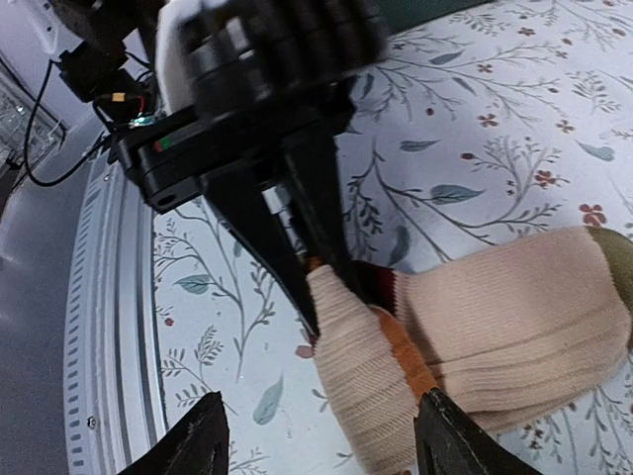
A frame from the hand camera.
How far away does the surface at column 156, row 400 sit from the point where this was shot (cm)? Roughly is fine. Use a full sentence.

The surface at column 156, row 400 appears at a camera distance of 18 centimeters.

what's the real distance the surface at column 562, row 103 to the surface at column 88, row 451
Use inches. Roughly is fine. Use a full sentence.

Going straight from the surface at column 562, row 103 to the surface at column 88, row 451 covers 17 inches.

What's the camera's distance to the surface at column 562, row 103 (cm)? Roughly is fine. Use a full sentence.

The surface at column 562, row 103 lies at roughly 18 centimeters from the camera.

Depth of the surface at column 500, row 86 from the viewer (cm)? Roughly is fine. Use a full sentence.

The distance between the lens and the surface at column 500, row 86 is 21 centimeters.

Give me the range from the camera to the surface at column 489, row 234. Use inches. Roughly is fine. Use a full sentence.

The camera sees the surface at column 489, row 234 at a depth of 6 inches.

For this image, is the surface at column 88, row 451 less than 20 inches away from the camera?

Yep

